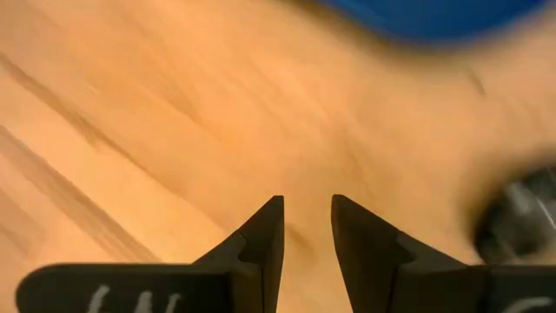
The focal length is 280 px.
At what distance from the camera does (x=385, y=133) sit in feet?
0.516

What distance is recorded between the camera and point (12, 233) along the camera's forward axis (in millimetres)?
224

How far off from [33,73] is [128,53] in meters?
0.087

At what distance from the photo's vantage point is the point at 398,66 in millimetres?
155

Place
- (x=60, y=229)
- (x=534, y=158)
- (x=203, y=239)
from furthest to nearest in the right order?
(x=60, y=229)
(x=203, y=239)
(x=534, y=158)

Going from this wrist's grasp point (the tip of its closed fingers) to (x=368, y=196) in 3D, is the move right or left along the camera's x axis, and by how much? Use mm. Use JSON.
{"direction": "right", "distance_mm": 41}

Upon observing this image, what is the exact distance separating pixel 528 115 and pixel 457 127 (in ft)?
0.107

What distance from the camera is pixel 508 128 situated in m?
0.143

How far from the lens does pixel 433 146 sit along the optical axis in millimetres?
152

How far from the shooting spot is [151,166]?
0.193 meters

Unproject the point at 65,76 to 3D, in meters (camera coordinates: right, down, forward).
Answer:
(-0.159, -0.060, 0.208)

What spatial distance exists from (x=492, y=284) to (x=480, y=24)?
149mm

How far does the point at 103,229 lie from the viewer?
0.204 m

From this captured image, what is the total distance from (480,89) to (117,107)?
0.225m

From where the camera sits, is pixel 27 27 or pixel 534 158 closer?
pixel 534 158

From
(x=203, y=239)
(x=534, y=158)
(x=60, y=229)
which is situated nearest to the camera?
(x=534, y=158)

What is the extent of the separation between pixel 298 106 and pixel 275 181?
0.155 ft

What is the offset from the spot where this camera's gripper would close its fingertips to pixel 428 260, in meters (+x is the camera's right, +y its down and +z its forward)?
(0.021, 0.003, -0.050)

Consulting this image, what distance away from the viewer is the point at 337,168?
164 millimetres

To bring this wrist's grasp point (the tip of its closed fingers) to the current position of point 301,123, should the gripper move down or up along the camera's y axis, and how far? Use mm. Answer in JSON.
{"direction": "up", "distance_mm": 39}

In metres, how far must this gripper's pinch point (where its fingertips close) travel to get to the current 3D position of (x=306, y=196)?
0.060

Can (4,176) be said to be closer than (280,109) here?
No

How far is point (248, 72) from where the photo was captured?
17.5cm

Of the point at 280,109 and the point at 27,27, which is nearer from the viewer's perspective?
the point at 280,109

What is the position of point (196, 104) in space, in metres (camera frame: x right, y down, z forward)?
(-0.054, -0.034, 0.184)

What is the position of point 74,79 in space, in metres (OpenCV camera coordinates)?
(-0.151, -0.058, 0.206)

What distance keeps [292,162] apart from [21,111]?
0.219 m
